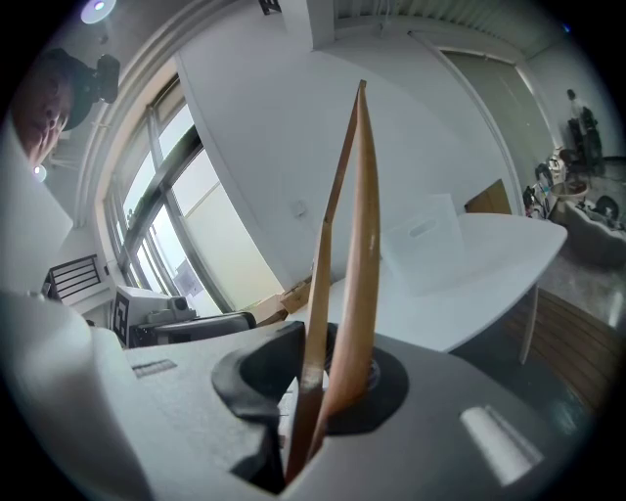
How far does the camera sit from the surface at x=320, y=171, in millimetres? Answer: It's roughly 842 mm from the lens.
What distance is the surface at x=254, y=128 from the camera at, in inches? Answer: I'd estimate 32.3 in.
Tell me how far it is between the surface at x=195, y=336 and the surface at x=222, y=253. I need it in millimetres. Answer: About 1535 mm.
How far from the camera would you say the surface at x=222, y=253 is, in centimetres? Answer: Around 139.6 cm.
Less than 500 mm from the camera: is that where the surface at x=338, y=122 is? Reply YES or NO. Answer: NO
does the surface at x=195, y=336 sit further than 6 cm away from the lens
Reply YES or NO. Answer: YES
